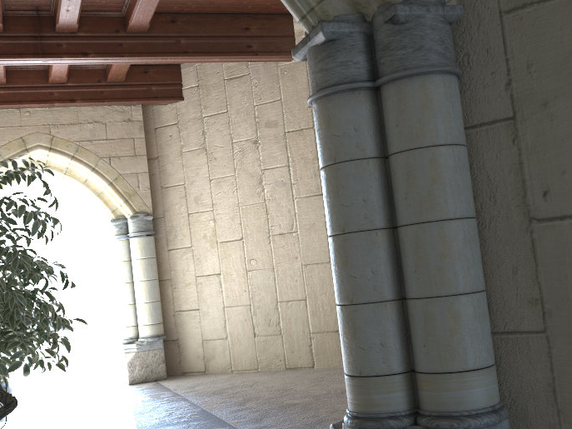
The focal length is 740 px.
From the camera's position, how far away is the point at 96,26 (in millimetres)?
6228

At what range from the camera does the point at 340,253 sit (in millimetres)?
2418

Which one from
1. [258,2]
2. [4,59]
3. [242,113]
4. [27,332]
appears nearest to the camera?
[27,332]

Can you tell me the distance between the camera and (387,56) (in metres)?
2.37

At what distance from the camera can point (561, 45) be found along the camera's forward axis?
2.27 meters

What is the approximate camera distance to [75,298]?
9.25m

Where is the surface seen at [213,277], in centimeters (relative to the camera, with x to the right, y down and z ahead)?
(-77, 67, 775)

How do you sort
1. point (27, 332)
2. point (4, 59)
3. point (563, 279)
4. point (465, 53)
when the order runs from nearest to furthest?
point (563, 279), point (465, 53), point (27, 332), point (4, 59)

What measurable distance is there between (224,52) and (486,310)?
4762mm

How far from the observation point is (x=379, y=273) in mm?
2367

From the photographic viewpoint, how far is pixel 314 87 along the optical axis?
250 centimetres

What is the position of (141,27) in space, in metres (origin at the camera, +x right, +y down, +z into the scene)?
(-1.23, -1.58, 6.24)

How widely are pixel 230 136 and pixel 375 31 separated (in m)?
5.38

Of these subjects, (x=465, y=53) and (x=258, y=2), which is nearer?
(x=465, y=53)

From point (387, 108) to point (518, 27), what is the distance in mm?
477

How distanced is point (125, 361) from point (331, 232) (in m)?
5.67

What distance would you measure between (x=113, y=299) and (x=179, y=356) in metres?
1.90

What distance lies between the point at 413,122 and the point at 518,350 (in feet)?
2.63

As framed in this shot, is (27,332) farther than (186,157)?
No

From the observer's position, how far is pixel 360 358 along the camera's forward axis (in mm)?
2369

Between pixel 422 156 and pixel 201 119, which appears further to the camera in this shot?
pixel 201 119

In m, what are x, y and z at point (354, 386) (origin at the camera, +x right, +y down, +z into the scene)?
(0.22, 0.56, 2.39)

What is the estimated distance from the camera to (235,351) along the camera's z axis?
762 cm
